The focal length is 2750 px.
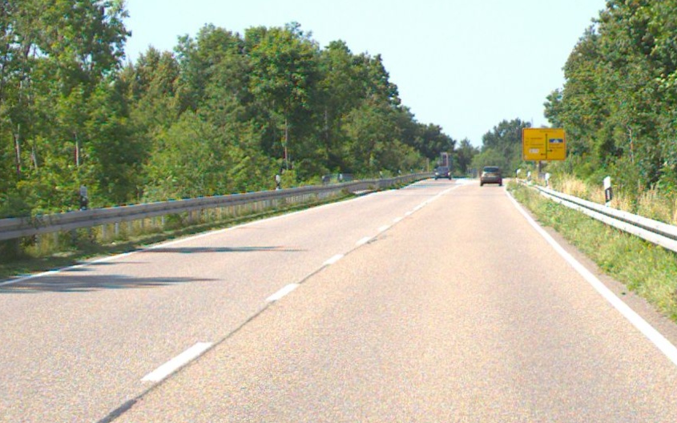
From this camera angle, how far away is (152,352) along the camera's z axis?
871 inches

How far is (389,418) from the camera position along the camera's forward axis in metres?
16.3

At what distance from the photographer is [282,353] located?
21793 millimetres

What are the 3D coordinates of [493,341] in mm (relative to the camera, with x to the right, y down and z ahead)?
(1309, 1093, 23179)

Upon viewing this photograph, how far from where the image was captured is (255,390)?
1835cm

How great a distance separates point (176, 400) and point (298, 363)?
135 inches

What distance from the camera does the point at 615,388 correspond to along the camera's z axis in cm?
1842

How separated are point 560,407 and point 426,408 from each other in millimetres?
832

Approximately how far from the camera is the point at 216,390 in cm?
1825

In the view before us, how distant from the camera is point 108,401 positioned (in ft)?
57.6

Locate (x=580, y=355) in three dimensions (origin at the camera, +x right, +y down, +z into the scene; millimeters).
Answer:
(1896, 1121, 21438)

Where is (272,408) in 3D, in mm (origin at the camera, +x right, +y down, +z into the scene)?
(-405, 1205, 16890)

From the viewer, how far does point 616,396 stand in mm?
17697

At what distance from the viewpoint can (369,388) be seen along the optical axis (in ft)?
60.3
